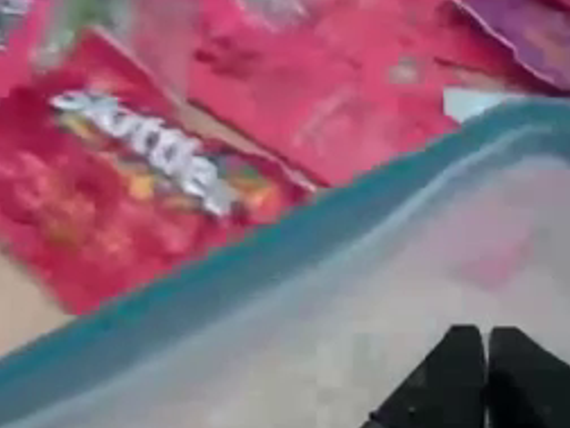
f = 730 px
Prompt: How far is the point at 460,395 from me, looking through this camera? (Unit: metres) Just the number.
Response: 0.077

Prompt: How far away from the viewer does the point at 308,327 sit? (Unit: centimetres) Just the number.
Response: 18.9

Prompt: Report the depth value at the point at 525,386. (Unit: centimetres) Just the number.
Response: 7.9

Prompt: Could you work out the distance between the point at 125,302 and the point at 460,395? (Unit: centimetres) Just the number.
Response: 12.1

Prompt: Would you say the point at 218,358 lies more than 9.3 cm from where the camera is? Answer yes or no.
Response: Yes

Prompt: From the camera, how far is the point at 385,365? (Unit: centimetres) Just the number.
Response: 18.3

